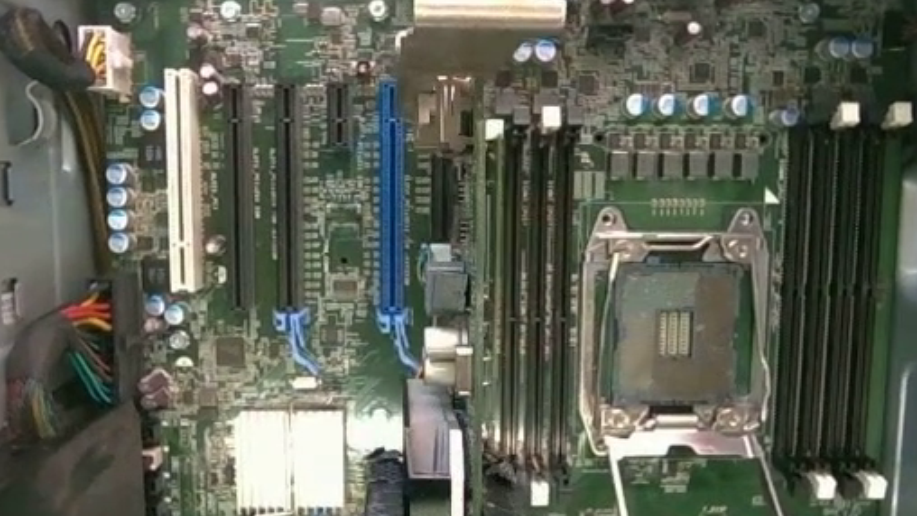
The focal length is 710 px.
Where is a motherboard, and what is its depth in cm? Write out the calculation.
Position in the image: (647, 217)
Opposite edges: (117, 247), (891, 266)
Apparent size = √((891 − 117)² + (266 − 247)²) = 774 px
Physical size ≈ 31.3 cm
Distance from the camera = focal length × physical size / apparent size = 710 × 31.3 / 774 = 28.7 cm
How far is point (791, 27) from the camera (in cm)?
27.9
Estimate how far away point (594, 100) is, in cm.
28.2
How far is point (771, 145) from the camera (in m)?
0.283
